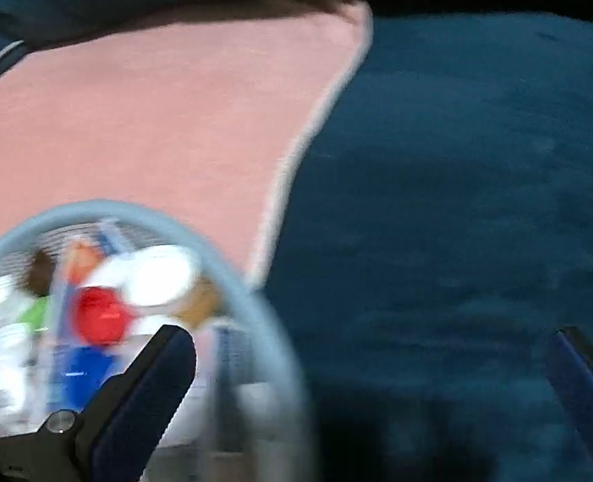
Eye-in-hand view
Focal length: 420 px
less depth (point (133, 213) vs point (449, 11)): Point (133, 213).
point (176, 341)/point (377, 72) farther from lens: Point (377, 72).
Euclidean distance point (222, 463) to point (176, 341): 3.3 inches.
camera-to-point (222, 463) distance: 6.3 inches.
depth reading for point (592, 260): 9.4 inches.
